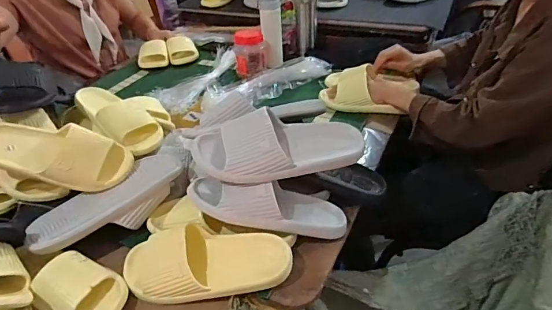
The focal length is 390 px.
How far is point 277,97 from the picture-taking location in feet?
3.569

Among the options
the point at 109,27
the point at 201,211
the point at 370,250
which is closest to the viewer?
the point at 201,211

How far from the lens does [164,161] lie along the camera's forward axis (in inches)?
30.06

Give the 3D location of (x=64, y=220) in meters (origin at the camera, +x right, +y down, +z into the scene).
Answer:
(-0.354, 0.110, 0.646)

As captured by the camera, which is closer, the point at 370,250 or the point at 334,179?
the point at 334,179

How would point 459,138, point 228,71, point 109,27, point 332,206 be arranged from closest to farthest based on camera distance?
point 332,206
point 459,138
point 228,71
point 109,27

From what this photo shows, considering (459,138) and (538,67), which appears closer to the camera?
(538,67)

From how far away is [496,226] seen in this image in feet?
2.457

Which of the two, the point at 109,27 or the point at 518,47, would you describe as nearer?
the point at 518,47

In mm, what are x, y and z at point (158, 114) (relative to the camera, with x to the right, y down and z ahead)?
(-284, -99, 939)

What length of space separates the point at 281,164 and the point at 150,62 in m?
0.906

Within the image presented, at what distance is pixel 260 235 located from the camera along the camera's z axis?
619mm

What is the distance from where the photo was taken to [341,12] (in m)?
1.523

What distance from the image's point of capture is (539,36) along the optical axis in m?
0.773

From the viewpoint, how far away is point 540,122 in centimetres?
81.7

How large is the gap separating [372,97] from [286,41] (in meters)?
0.472

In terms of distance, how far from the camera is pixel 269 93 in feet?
3.708

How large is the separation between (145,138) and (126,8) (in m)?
0.979

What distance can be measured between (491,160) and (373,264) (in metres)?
0.422

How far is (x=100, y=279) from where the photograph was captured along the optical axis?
0.597 metres

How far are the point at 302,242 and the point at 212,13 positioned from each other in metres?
1.198

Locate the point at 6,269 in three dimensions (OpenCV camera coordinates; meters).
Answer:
(-0.387, 0.164, 0.551)

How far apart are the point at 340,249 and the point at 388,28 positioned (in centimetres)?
90.9
